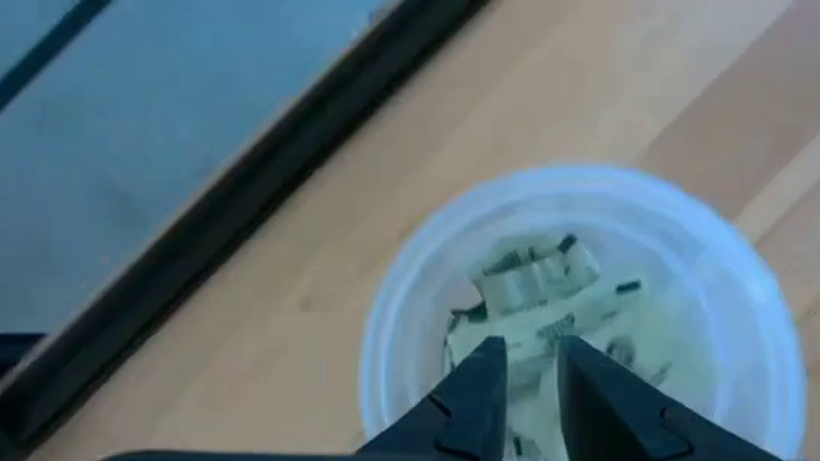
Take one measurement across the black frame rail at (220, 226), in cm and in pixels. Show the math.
Real size ≈ 2.6 cm
Edges: (196, 202), (240, 246)
Apparent size = √((240 - 196)² + (246 - 202)²) = 62 px
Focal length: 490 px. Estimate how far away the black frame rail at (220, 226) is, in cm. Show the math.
Distance = focal length × real size / apparent size = 490 × 2.6 / 62 = 20.5 cm
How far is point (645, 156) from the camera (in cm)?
20.7
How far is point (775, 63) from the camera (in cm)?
20.7
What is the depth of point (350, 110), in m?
0.213
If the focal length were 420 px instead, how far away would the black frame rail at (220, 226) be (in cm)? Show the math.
Distance = focal length × real size / apparent size = 420 × 2.6 / 62 = 17.6 cm
